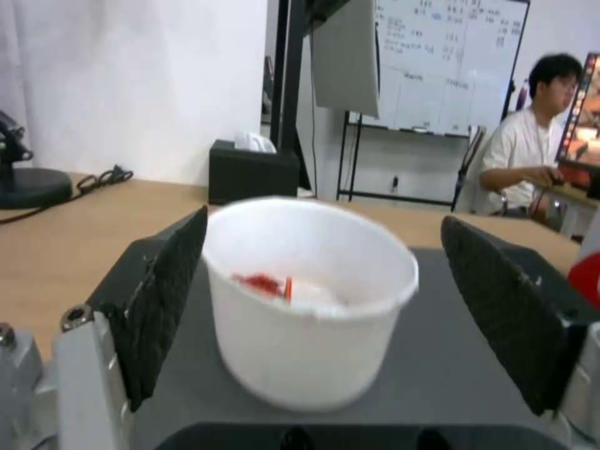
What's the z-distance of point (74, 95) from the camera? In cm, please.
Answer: It's 71.5 cm away.
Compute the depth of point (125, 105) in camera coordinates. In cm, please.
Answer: That's 73.7 cm.
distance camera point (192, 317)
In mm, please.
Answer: I'd estimate 377 mm.
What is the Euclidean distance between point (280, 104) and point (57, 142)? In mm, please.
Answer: Around 614 mm, point to point.
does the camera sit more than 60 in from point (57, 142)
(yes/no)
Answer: No.
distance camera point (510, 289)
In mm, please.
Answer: Depth: 90 mm.
